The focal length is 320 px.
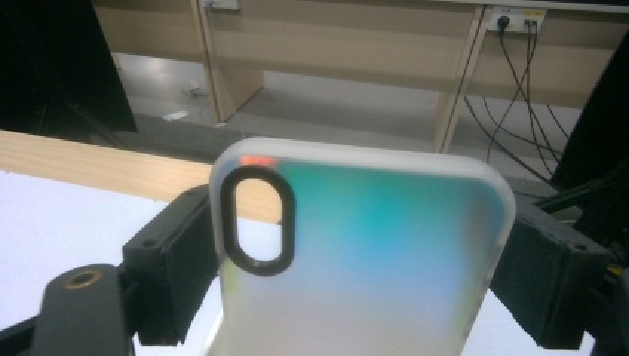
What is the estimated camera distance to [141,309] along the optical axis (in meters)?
0.069

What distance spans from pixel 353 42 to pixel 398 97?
32.25 inches

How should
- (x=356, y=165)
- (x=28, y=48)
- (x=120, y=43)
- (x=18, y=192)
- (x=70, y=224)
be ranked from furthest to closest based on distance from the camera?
1. (x=120, y=43)
2. (x=28, y=48)
3. (x=18, y=192)
4. (x=70, y=224)
5. (x=356, y=165)

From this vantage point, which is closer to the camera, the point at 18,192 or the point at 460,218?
the point at 460,218

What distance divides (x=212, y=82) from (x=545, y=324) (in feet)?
5.729

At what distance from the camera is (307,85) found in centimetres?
222.4

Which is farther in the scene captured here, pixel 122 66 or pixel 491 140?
pixel 122 66

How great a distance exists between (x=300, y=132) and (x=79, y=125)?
980 millimetres

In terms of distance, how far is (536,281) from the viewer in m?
0.076

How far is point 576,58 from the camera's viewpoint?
3.941 feet

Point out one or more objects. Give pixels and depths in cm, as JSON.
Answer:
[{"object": "translucent phone case", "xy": [364, 251], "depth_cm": 7.6}]

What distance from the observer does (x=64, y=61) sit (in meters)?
1.205

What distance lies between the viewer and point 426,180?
0.068m

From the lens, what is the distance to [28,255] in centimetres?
28.5

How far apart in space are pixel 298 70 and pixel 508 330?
1.437m

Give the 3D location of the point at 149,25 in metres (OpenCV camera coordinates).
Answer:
(-0.792, -0.729, 1.532)

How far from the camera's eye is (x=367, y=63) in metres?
1.422

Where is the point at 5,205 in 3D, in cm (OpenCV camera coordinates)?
(-32.2, 2.8, 33.4)
